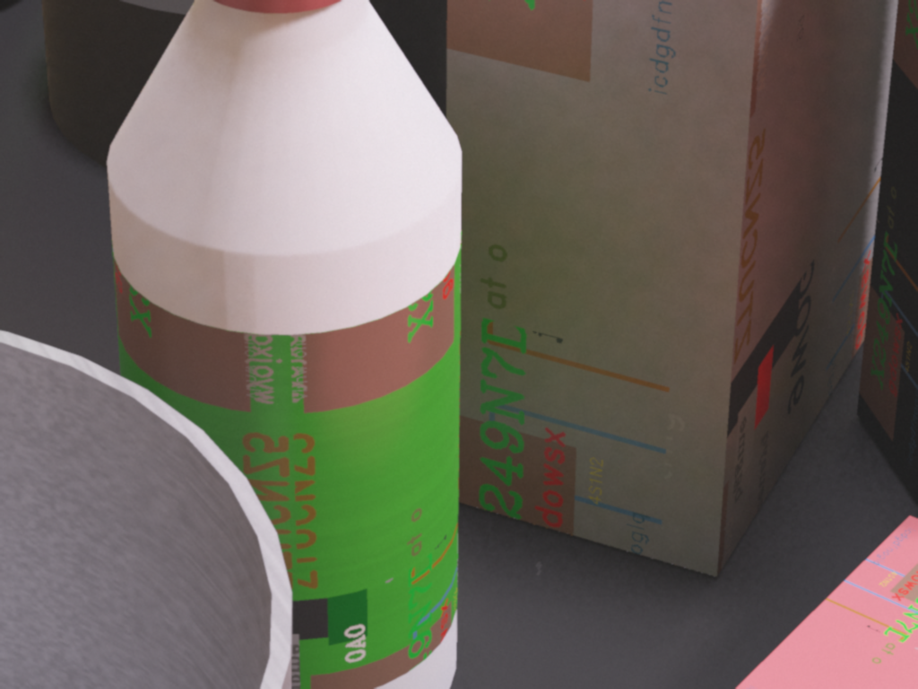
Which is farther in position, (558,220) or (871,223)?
(871,223)

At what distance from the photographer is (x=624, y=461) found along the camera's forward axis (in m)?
0.622

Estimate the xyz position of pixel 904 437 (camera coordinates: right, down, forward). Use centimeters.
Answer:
(9.2, 1.9, 64.8)

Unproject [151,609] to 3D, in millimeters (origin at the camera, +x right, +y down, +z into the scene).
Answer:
(-53, 45, 537)

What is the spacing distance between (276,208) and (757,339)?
0.427 ft

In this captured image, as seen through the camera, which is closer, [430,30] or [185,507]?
[185,507]

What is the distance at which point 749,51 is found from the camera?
55.9 cm

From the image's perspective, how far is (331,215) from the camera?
51.9 cm

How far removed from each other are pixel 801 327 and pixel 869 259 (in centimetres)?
4.7

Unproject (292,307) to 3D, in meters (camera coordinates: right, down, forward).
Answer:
(-0.028, -0.006, 0.524)

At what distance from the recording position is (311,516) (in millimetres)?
550

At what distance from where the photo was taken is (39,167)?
29.65 inches

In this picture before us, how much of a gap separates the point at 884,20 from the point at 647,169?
0.085 metres

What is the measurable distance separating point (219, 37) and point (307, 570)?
99 millimetres

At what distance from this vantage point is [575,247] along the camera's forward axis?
1.964ft

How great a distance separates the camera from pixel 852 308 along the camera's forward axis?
26.66 inches

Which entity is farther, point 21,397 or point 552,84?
point 552,84

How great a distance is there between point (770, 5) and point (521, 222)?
0.070 metres

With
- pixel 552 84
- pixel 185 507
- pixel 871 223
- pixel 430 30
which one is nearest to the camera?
pixel 185 507

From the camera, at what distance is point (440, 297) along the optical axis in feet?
1.780

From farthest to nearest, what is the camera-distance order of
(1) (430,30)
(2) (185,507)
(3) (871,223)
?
1. (1) (430,30)
2. (3) (871,223)
3. (2) (185,507)

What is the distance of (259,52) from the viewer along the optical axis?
0.515 m

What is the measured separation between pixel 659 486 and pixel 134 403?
142mm
